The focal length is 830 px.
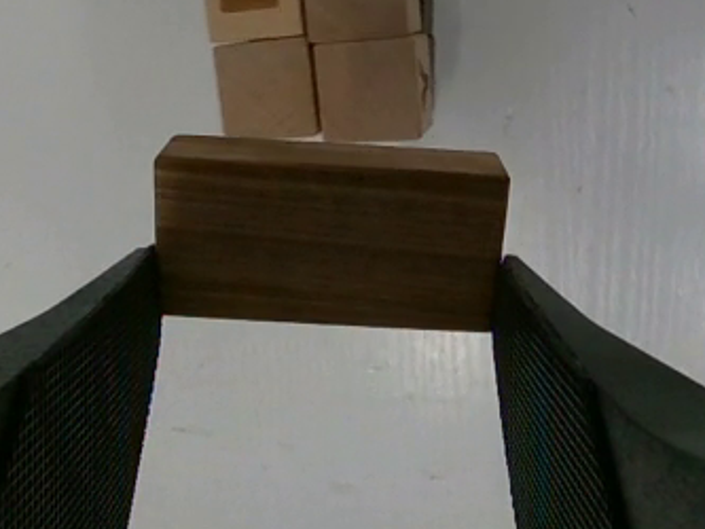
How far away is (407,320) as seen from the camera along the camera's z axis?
14.9 centimetres

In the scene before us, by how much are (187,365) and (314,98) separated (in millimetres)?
151

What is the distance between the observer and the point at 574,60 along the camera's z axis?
279 millimetres

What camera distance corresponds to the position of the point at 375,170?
0.139 meters

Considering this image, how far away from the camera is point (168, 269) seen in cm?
14.5

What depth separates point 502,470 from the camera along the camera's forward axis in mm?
335

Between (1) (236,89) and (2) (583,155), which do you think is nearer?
(1) (236,89)

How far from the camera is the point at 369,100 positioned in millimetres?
239

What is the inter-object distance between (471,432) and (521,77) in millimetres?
140

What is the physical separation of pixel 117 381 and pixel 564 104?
20.8 centimetres

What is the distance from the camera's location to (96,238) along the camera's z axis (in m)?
0.342

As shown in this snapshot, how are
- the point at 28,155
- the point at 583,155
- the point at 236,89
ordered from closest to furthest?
1. the point at 236,89
2. the point at 583,155
3. the point at 28,155

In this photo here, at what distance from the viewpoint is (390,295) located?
0.147m

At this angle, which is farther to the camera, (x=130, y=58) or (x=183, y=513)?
(x=183, y=513)

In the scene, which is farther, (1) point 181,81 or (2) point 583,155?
(1) point 181,81

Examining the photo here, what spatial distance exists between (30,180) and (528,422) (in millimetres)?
278

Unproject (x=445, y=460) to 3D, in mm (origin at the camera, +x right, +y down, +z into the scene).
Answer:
(37, 77, 339)

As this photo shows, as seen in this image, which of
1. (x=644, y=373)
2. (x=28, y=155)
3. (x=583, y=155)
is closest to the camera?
(x=644, y=373)

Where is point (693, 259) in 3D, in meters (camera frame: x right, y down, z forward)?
(0.121, -0.002, 0.292)

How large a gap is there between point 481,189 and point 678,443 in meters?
0.074

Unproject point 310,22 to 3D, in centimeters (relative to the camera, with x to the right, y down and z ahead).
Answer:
(-1.2, -7.1, 23.6)

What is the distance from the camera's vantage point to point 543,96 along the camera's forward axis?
28.6 cm
